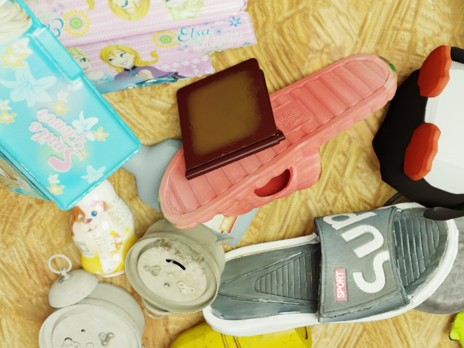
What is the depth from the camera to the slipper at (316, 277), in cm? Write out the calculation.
Edge pixels: (217, 290), (458, 250)
Physical span across the line of sight ~ 23.1 cm
Apparent span = sqrt((458 - 217)**2 + (290 - 250)**2) = 244 px
Focal length ~ 630 px
Depth = focal length * physical span / apparent span = 630 * 23.1 / 244 = 59.6 cm
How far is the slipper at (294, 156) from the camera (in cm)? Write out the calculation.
Edge pixels: (163, 215), (396, 74)
Physical span across the line of sight ~ 25.2 cm
Apparent span = sqrt((396 - 163)**2 + (215 - 74)**2) = 272 px
Depth = focal length * physical span / apparent span = 630 * 25.2 / 272 = 58.4 cm
